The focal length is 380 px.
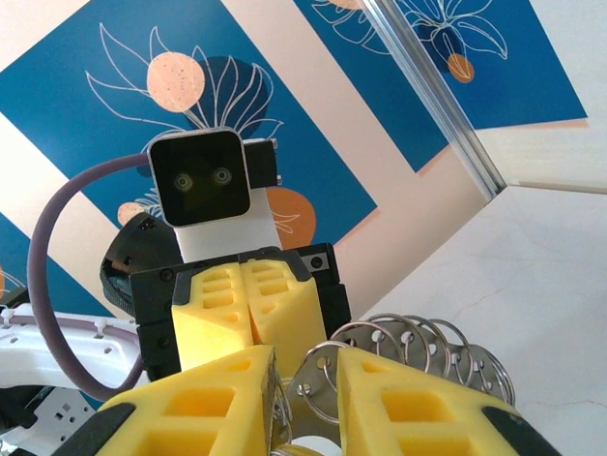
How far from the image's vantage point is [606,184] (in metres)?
0.597

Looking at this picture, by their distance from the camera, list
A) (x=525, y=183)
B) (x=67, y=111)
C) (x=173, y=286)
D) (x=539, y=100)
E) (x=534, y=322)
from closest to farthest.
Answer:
(x=173, y=286)
(x=534, y=322)
(x=539, y=100)
(x=67, y=111)
(x=525, y=183)

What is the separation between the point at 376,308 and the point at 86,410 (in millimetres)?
513

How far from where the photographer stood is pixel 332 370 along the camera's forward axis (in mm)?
118

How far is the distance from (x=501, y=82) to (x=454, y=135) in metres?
0.174

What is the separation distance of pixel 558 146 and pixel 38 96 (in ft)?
2.885

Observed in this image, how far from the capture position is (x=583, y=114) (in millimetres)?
547

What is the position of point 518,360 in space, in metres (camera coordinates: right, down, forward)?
(0.266, 0.164, 0.466)

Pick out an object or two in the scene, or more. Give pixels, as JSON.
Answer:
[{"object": "small pale key", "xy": [308, 451]}]

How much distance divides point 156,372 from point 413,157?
0.732 metres

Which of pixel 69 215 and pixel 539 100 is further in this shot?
pixel 69 215

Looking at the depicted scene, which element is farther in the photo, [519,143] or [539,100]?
[519,143]

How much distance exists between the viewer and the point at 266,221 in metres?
0.193

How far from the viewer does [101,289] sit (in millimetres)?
714

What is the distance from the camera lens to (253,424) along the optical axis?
0.210 ft

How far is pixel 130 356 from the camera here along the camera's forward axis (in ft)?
0.981

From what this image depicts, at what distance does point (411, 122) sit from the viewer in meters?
0.790

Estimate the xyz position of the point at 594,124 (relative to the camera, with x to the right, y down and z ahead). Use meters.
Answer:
(0.418, -0.148, 0.541)
